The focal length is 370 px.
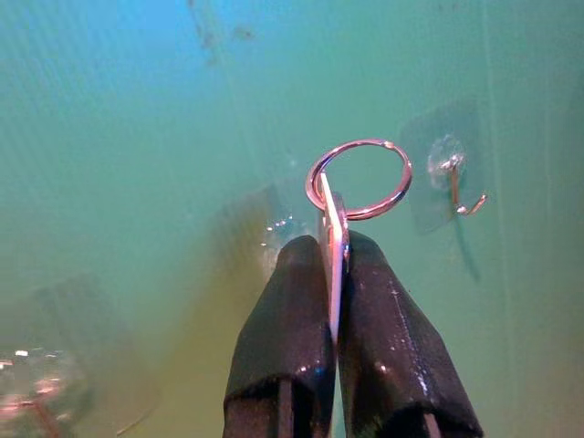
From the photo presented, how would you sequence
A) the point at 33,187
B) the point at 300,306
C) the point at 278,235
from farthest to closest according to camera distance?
1. the point at 278,235
2. the point at 33,187
3. the point at 300,306

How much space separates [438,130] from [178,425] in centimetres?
17.0

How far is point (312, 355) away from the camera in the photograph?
61 mm

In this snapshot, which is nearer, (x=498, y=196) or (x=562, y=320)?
(x=498, y=196)

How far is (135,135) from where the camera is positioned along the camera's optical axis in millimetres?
113

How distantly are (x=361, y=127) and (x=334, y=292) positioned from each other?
0.335 ft

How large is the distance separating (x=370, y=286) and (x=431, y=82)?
135 millimetres

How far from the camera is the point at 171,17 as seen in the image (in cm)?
11.2

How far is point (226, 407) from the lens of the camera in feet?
0.203

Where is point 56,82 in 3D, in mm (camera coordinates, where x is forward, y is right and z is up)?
(100, -65, 37)

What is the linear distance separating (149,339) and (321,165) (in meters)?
0.083

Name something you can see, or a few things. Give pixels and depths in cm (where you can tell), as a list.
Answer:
- metal ring [358, 178]
- flat white key tag [330, 237]: 7.6 cm
- clear stick-on hook [454, 175]

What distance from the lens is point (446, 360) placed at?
0.063 m

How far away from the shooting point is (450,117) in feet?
0.595

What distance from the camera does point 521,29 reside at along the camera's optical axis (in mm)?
196

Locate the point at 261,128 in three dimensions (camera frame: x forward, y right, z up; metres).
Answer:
(0.133, -0.012, 0.032)

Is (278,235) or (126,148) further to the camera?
(278,235)

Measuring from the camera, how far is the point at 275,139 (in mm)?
136
